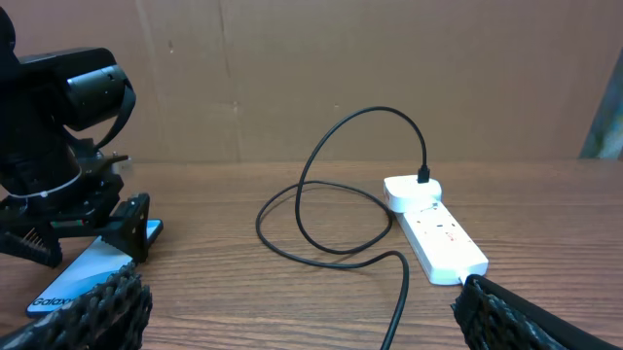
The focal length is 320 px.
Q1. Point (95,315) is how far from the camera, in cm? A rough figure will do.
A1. 7 centimeters.

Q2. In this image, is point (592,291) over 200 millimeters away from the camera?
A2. Yes.

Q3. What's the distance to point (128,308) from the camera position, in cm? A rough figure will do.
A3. 8 centimeters.

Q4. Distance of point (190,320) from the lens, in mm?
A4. 305 millimeters.

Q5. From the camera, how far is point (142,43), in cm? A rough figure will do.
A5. 55 centimeters.

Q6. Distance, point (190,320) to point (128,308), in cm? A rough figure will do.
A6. 26 centimeters.

